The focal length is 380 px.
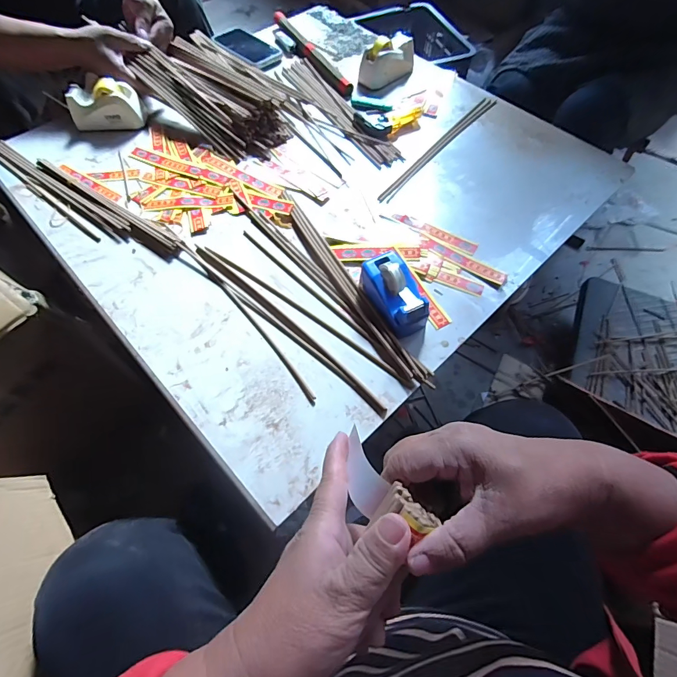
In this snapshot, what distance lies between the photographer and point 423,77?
0.77 metres

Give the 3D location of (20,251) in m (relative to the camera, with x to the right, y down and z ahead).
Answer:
(-0.817, -0.224, 0.988)

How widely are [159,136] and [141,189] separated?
12.7cm

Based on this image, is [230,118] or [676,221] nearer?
[230,118]

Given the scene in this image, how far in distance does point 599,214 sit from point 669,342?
47.8 cm

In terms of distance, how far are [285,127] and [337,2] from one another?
1606mm

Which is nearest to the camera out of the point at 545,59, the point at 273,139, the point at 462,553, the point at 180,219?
the point at 462,553

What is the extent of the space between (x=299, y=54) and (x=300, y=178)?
0.38 meters

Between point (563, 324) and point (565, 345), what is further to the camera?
point (563, 324)

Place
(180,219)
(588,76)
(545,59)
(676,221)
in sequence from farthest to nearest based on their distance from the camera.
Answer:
(676,221) > (588,76) > (545,59) > (180,219)

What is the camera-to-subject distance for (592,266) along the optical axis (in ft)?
3.54

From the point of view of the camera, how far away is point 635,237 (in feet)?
3.69

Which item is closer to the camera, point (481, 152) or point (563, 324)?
point (481, 152)

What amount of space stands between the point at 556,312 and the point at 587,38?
23.71 inches

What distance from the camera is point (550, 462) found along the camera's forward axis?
0.21 metres

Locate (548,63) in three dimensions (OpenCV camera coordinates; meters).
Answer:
(0.404, -0.530, 0.739)

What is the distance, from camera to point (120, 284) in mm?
528

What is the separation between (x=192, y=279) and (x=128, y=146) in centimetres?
32.4

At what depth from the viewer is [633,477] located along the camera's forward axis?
21.8cm

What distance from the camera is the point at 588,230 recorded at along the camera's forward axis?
1.14m

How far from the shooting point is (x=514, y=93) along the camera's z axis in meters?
0.75

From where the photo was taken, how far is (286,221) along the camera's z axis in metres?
0.58

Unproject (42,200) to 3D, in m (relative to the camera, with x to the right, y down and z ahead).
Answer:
(-0.460, -0.214, 0.598)
